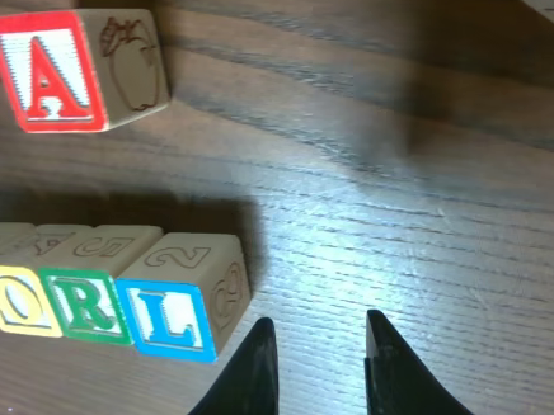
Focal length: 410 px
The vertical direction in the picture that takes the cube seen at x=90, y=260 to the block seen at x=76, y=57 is up.
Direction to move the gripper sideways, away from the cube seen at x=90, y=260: right.
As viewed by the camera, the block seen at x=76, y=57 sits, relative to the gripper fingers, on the left.
